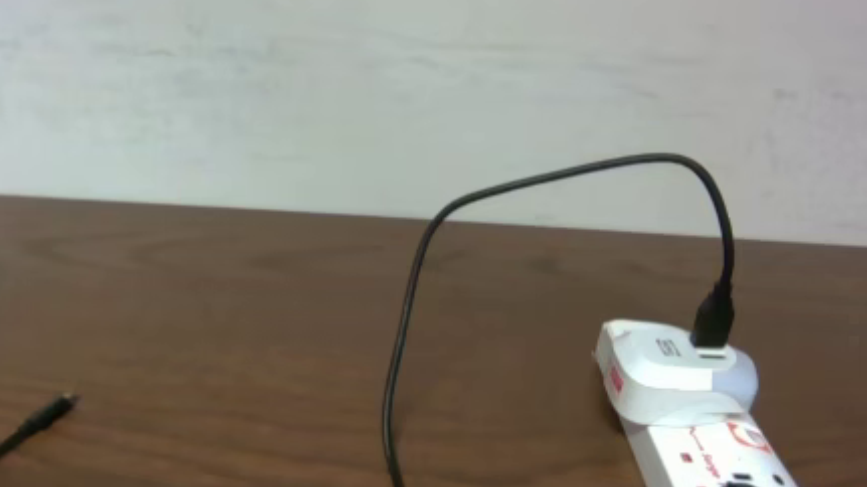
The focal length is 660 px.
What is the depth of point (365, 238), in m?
0.571
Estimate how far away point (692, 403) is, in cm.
32.9
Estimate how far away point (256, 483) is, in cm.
32.7
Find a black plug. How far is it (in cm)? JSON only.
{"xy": [711, 329], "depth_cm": 34.6}
